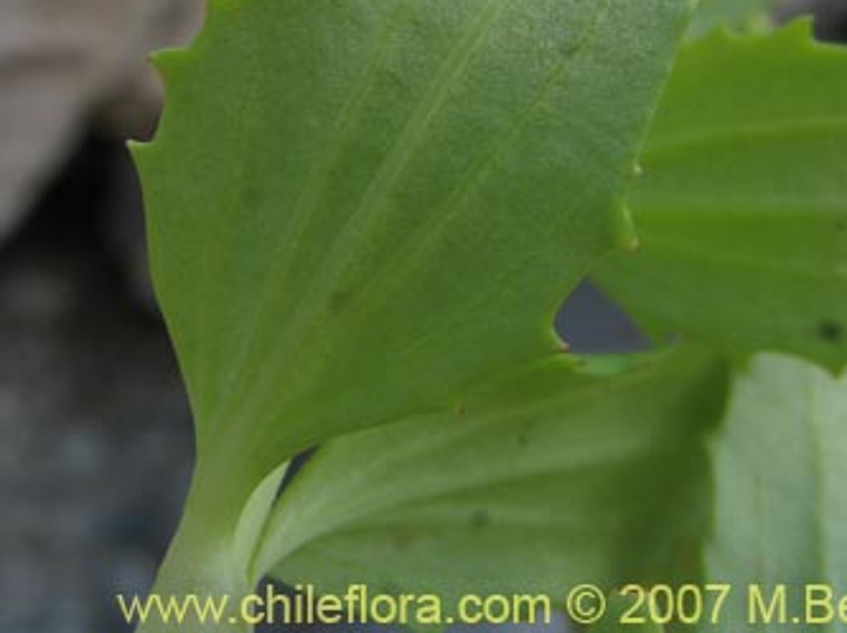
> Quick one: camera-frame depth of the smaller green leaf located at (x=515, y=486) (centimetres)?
15.3 cm.
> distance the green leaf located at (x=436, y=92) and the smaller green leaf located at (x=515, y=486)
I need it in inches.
1.3 in or so.
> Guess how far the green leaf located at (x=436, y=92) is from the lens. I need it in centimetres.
Estimated at 13.2 cm.
